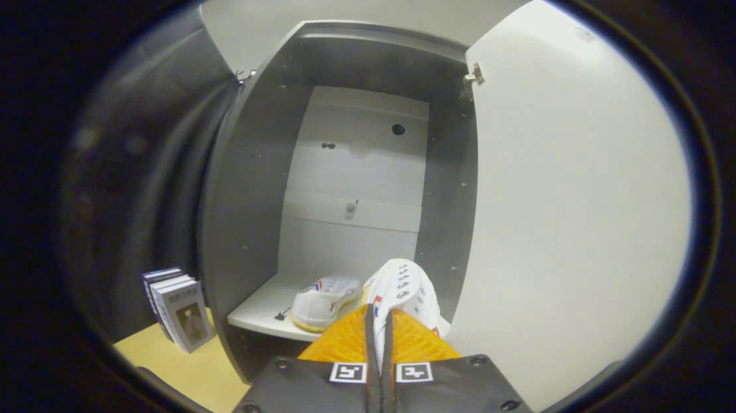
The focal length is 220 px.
Which one is more distant from the lens: the bottom shelf at <260, 313> or the open shoe cabinet at <253, 190>?
The open shoe cabinet.
Which one is more distant from the lens: point <309, 74> or point <250, 230>?
Point <309, 74>.
Which one is more distant from the lens: point <531, 156> or point <320, 176>?
Point <320, 176>.
Which one is more distant from the lens: point <486, 327> or point <330, 203>?
Point <330, 203>.
For the log: distance between the open shoe cabinet at <253, 190> and the bottom shelf at <260, 313>?
23 centimetres.
Please tell me the depth of point <361, 89> as seen from the camera.
56 centimetres.
